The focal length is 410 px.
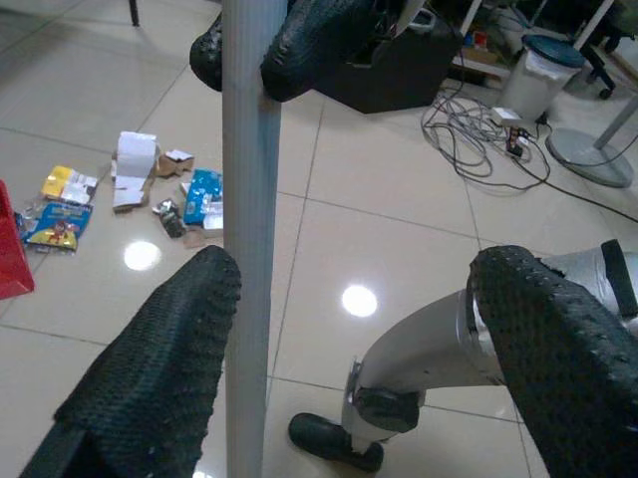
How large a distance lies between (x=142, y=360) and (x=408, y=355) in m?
0.402

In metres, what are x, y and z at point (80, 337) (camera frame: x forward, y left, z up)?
(0.835, 0.503, -0.211)

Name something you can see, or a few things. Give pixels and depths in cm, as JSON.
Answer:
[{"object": "pole", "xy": [248, 249], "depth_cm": 17.0}]

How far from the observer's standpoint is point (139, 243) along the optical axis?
1.008 metres

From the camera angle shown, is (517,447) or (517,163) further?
(517,163)

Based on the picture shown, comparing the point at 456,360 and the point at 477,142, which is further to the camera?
the point at 477,142

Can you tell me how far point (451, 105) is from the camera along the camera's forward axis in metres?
1.853

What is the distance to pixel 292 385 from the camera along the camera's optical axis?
0.869m

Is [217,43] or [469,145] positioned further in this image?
[469,145]

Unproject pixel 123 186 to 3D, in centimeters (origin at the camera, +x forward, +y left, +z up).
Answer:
(109.1, 53.9, 13.4)

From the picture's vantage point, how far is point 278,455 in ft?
2.548

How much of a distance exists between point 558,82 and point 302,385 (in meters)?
1.745

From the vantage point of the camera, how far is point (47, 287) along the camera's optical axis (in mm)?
884

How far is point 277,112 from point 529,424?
0.124 m

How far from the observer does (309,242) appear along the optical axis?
3.752 feet

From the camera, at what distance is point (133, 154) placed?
1105 mm

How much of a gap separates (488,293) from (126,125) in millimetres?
1395

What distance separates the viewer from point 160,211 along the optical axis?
1056 mm
